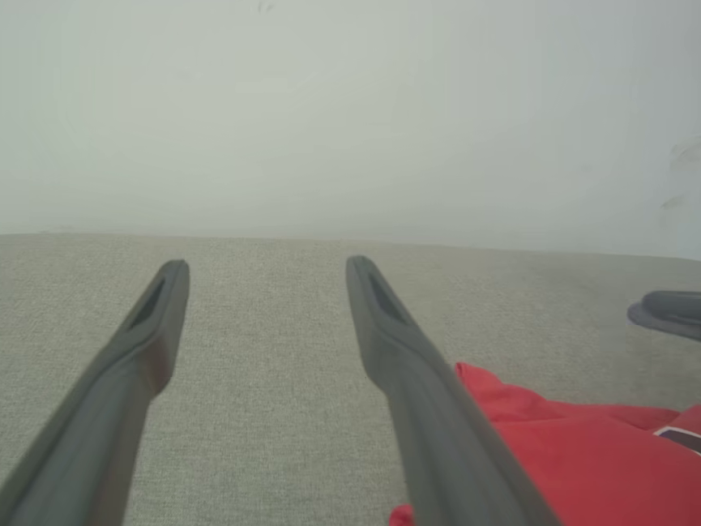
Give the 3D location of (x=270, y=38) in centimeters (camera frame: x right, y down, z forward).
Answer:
(-10.5, -29.9, 50.1)

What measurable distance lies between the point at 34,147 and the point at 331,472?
1.976 ft

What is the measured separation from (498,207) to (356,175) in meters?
0.257

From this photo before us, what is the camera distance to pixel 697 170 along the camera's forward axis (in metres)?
0.759

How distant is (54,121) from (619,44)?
82.4 cm

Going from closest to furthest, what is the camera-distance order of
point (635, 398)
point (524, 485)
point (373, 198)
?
1. point (524, 485)
2. point (635, 398)
3. point (373, 198)

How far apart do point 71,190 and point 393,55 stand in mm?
521

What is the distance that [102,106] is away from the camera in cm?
50.0

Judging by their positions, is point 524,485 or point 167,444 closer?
point 524,485

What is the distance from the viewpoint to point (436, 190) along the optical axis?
2.207 ft

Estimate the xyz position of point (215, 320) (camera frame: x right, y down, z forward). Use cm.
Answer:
(-11.3, 4.9, 32.5)

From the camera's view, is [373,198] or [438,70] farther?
[373,198]

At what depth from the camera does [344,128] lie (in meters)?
0.586

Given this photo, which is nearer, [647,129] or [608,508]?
[608,508]

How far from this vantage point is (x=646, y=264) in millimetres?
567

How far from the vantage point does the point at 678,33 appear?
0.617 metres

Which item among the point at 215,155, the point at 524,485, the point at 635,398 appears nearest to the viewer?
the point at 524,485

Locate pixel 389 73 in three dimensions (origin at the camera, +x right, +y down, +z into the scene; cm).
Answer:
(5.4, -26.7, 55.8)

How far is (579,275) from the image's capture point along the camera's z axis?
502 millimetres

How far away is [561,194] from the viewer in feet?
2.392

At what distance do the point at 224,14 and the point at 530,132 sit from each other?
0.486m

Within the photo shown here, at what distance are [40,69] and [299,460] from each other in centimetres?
58.2

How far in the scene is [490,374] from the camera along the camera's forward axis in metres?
0.287
